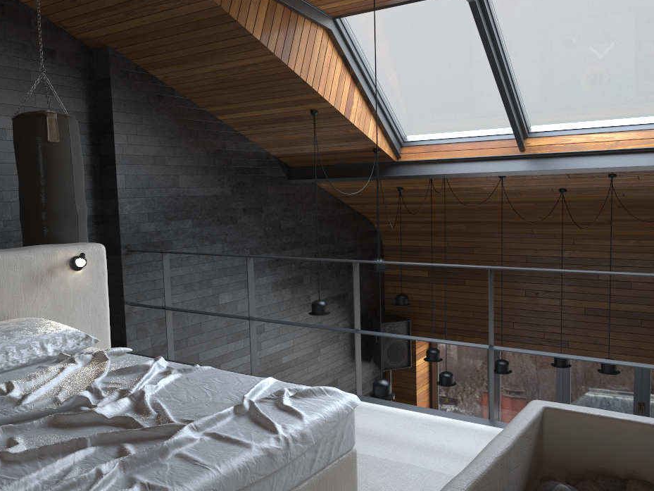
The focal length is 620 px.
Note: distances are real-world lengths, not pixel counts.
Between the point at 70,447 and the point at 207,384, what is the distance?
0.68 metres

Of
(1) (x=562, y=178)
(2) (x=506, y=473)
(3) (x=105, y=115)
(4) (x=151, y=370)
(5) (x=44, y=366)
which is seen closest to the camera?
(2) (x=506, y=473)

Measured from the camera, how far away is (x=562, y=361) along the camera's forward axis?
6.56m

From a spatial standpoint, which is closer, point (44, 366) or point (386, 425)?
point (44, 366)

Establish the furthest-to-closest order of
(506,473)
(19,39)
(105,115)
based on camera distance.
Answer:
(105,115), (19,39), (506,473)

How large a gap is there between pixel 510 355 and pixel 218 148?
5105 millimetres

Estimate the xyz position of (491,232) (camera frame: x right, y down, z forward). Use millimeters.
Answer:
(2137, -174, 8128)

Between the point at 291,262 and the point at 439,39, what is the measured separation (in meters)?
3.13

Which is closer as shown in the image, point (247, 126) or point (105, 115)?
point (105, 115)

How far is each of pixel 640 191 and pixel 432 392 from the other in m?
4.59

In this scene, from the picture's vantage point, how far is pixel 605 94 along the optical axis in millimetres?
5261

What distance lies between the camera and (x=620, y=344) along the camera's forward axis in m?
7.52

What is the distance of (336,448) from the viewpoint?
218 centimetres

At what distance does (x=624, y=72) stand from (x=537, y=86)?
0.70m

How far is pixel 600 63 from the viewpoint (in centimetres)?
502

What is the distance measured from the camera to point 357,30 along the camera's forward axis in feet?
18.4

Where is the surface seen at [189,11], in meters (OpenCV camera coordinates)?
(-0.98, -1.68, 4.50)

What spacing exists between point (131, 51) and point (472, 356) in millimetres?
6288

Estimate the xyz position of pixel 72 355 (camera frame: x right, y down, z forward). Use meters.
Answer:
(-1.19, 0.52, 2.93)

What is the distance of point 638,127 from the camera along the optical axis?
5331 millimetres

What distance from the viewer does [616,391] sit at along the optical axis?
8.04 metres

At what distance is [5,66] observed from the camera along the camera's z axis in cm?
470
